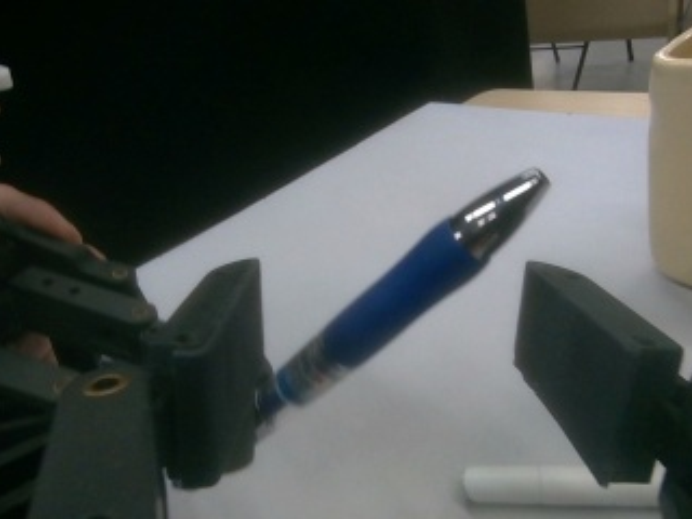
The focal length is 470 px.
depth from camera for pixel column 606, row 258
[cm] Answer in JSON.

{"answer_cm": 26.5}

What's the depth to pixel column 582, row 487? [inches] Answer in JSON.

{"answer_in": 6.7}

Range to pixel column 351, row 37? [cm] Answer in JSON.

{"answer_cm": 115.7}

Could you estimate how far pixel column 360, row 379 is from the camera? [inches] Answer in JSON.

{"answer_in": 9.9}

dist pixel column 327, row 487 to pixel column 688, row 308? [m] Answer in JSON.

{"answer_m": 0.188}

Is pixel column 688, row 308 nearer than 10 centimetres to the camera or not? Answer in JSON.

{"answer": false}

